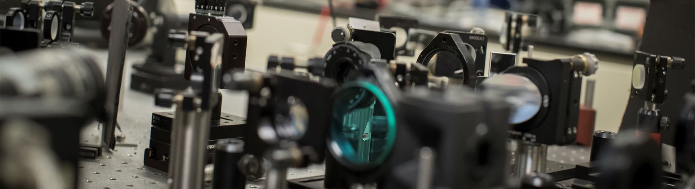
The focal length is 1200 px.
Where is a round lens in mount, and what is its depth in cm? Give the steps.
Position in the image: (361, 125)
Opposite edges: (361, 80), (361, 167)
Size in pixels = 167 - 80 = 87 px
Actual size ~ 5.0 cm
Depth = focal length * actual size / size in pixels = 1200 * 5.0 / 87 = 69.0 cm
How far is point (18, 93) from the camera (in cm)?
61.1
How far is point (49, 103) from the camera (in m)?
0.618
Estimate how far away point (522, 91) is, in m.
0.724
